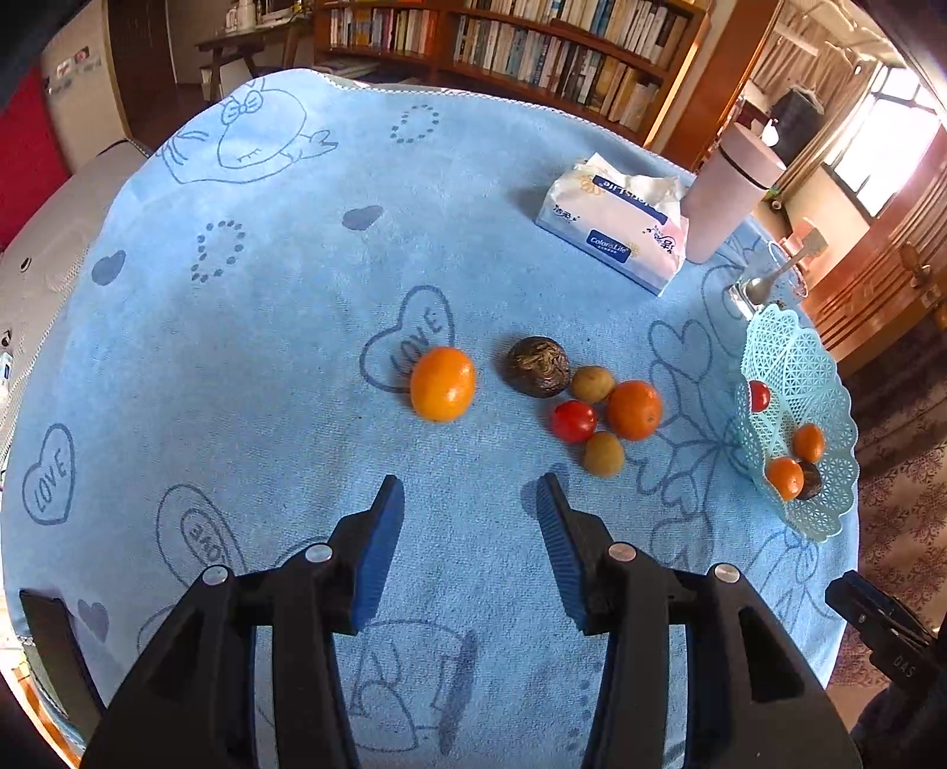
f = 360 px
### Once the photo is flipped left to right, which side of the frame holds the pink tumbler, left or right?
Left

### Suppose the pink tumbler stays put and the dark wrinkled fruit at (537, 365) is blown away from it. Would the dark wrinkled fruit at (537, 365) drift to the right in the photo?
No

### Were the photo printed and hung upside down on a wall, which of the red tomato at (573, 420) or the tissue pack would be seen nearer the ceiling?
The red tomato

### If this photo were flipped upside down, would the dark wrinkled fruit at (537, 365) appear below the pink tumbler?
No

